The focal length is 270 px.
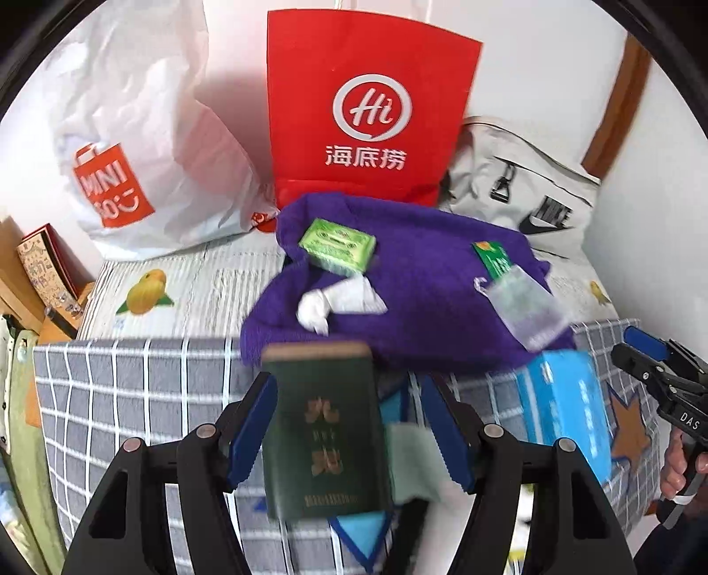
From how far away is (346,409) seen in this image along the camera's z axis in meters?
0.165

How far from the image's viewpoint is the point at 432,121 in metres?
0.251

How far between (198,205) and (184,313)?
0.115 metres

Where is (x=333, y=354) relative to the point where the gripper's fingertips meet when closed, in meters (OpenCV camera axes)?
(-0.011, -0.003, 0.055)

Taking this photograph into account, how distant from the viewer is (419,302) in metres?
0.287

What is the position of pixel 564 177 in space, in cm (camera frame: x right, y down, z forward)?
(36.0, -21.8, 30.9)

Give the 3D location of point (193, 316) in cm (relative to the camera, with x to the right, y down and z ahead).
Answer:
(-16.3, 1.0, 25.2)

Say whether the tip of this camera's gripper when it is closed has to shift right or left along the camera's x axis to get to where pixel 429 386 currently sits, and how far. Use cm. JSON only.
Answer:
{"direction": "right", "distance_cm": 3.4}

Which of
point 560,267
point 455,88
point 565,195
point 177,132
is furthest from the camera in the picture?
point 560,267

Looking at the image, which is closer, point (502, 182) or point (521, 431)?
point (521, 431)

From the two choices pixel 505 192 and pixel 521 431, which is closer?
pixel 521 431

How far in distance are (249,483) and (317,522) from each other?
0.064m

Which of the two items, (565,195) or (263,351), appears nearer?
(263,351)

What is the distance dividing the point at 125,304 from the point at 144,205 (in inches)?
5.04

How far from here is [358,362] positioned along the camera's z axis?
185mm

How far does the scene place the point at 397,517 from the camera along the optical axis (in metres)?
0.173

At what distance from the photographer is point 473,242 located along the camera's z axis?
0.355 metres

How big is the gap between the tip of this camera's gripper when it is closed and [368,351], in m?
0.063

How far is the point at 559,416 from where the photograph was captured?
0.589ft

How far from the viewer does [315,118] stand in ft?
0.804

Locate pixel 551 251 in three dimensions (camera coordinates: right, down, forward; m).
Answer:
(0.365, -0.102, 0.385)

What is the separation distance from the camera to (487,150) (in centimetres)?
30.6

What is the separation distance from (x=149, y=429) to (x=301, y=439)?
15.8cm

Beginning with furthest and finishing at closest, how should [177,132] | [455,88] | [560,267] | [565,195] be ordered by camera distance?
[560,267]
[565,195]
[455,88]
[177,132]

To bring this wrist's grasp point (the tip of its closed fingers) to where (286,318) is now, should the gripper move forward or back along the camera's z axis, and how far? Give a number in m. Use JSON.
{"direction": "forward", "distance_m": 0.095}

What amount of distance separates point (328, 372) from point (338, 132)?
25.5 centimetres

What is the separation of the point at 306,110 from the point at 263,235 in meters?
0.164
